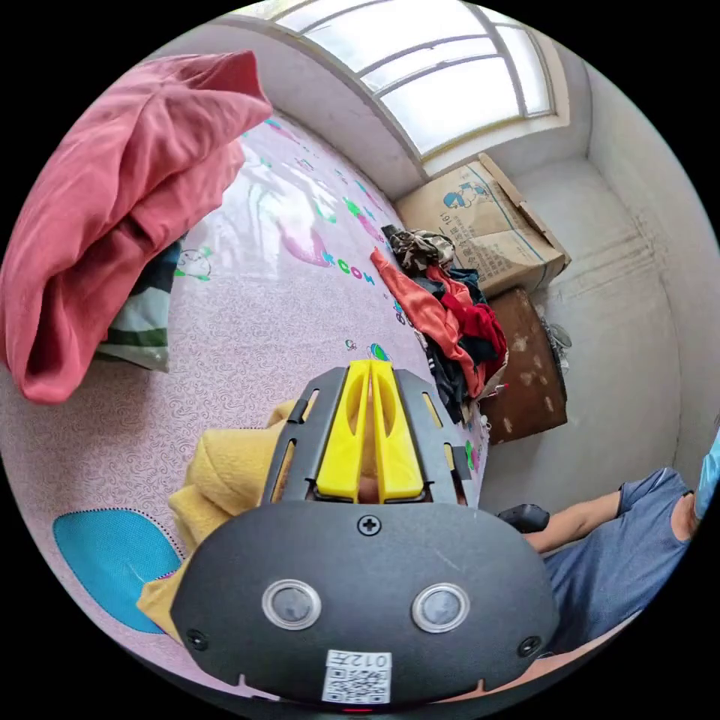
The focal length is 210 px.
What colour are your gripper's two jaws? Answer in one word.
Yellow
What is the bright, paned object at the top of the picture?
a window
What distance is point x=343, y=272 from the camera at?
about 44.0cm
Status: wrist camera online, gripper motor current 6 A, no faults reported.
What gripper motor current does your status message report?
6 A
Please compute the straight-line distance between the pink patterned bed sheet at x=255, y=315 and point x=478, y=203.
about 175.6cm
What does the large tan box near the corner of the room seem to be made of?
It seems to be made of cardboard.
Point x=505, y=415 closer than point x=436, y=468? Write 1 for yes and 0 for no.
0
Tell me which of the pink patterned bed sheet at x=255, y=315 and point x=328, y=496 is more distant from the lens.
the pink patterned bed sheet at x=255, y=315
